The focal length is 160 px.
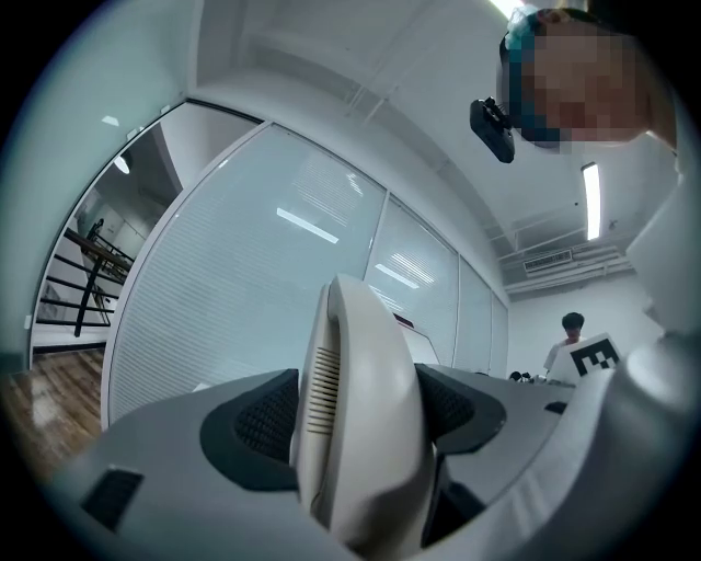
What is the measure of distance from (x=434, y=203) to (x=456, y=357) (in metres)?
1.566

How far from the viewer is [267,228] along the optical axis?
73.7 centimetres

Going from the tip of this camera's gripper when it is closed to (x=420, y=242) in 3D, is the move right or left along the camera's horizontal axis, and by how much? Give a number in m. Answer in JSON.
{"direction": "right", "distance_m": 0.562}

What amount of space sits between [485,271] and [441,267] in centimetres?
127.7

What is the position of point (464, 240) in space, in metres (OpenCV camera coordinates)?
(1.418, -0.512, 1.799)

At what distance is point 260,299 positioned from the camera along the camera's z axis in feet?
2.183

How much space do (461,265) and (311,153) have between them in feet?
5.756

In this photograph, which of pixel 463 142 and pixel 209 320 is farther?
pixel 463 142

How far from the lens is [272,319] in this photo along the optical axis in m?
0.674

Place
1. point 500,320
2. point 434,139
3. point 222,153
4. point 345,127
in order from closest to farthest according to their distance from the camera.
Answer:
point 222,153
point 345,127
point 434,139
point 500,320

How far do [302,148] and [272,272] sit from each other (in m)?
0.896

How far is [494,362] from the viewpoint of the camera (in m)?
1.731

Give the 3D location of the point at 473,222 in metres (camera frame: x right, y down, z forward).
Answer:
(1.886, -0.903, 2.133)

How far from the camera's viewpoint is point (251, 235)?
69.3 cm

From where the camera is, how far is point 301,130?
93.0 cm

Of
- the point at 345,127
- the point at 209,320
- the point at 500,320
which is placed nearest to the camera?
the point at 209,320

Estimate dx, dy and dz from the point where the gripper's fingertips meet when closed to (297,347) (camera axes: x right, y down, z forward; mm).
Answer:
(-252, 248, 590)

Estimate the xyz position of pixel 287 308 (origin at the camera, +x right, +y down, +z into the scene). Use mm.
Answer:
(-289, 123, 716)

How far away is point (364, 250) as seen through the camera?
988 millimetres

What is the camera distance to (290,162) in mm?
865

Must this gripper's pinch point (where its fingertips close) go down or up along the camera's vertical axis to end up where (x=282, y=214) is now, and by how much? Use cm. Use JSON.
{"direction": "up", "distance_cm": 40.1}

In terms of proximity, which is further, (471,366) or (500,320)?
(500,320)

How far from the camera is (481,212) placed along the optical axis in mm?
2067

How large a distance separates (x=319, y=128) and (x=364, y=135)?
489 mm

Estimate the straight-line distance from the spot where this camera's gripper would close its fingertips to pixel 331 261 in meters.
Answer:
0.784

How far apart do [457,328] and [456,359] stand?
0.286 m

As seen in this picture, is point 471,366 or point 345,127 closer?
point 345,127
